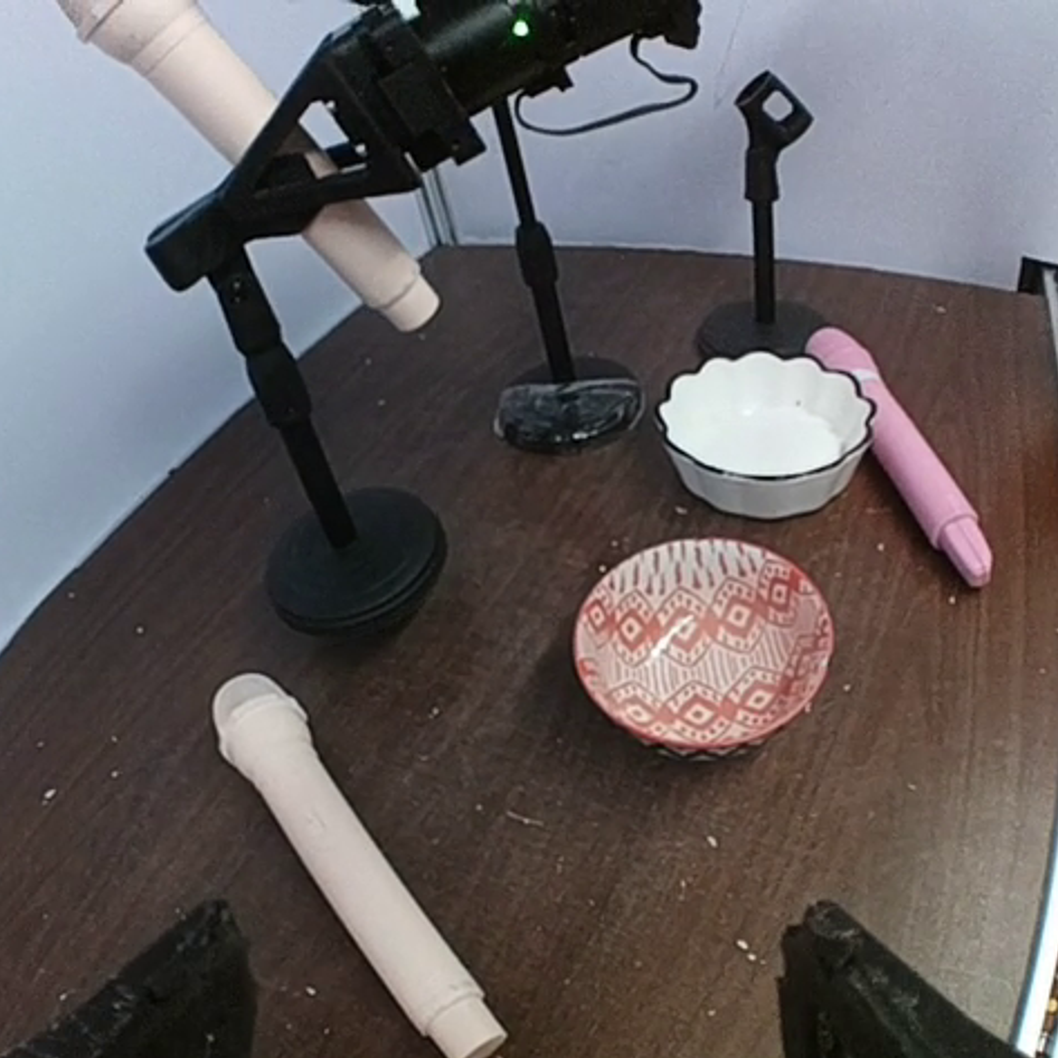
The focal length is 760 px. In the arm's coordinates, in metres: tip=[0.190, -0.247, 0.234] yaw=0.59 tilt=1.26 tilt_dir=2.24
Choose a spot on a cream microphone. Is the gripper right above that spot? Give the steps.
Cream microphone: pixel (164, 39)
Where the gripper would land: below the picture
Gap right in the picture ~ -0.106 m
Gap up in the picture ~ 0.253 m
Picture right, in the arm's axes = (cos(yaw), sin(yaw)) = (cos(0.59), sin(0.59)) = (0.831, 0.556)
Picture up, in the arm's axes = (-sin(yaw), cos(yaw)) = (-0.556, 0.831)
Move = gap right * picture right + gap up * picture up = -0.106 * (0.831, 0.556) + 0.253 * (-0.556, 0.831) = (-0.229, 0.151) m
Goal = tip + move = (0.190, -0.247) + (-0.229, 0.151) = (-0.039, -0.096) m
Distance to move = sqrt((-0.229)**2 + 0.151**2) = 0.274 m
Lined up (within 0.02 m)? 0.274 >= 0.02, so no
